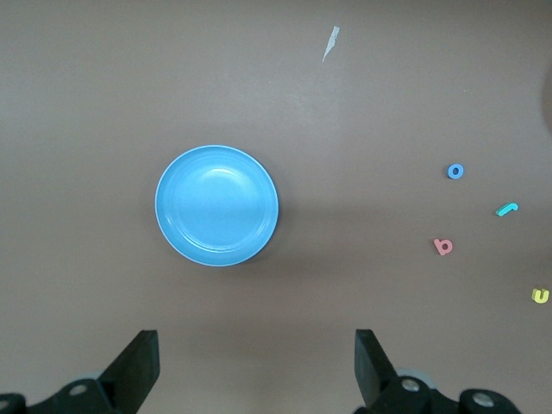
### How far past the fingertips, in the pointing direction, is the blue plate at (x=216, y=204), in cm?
approx. 39.1cm

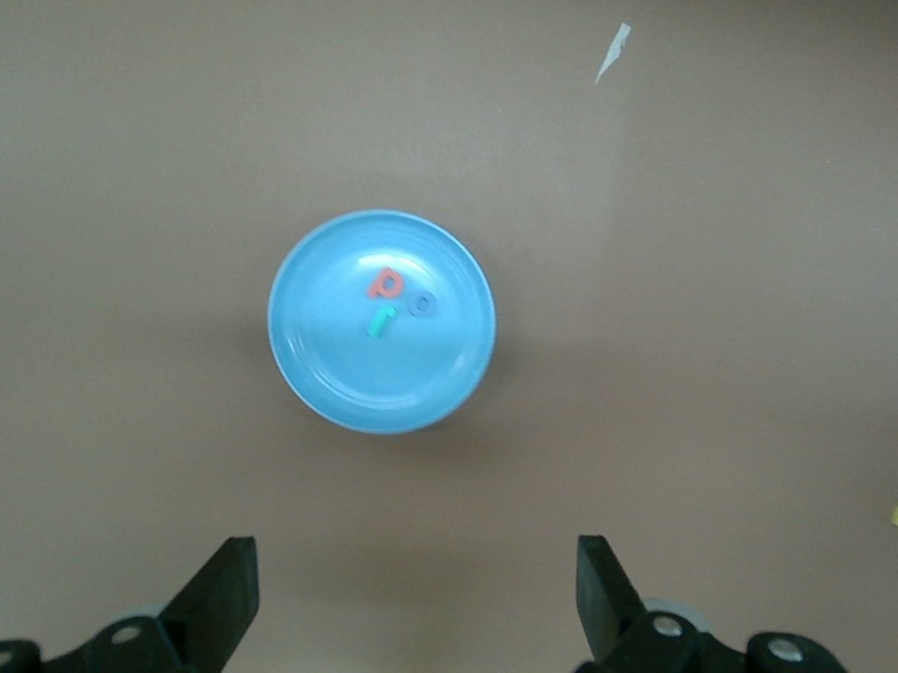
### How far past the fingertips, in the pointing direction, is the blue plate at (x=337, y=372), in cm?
approx. 33.6cm

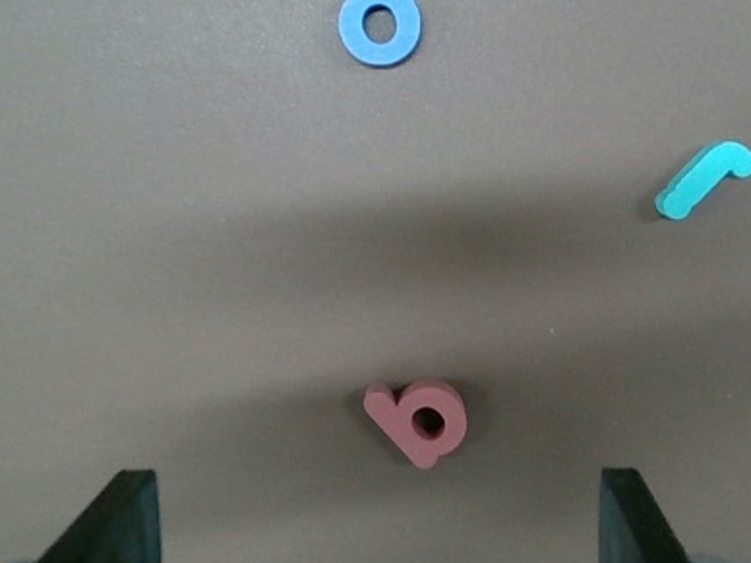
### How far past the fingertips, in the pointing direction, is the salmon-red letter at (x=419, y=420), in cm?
approx. 8.4cm

